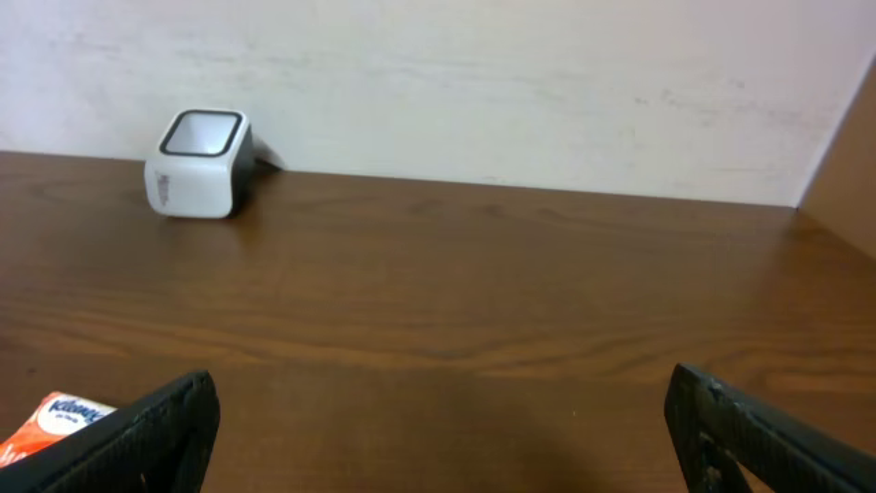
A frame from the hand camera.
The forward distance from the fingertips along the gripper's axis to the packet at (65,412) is 10.2 centimetres.
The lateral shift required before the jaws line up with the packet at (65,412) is 19.6 centimetres left.
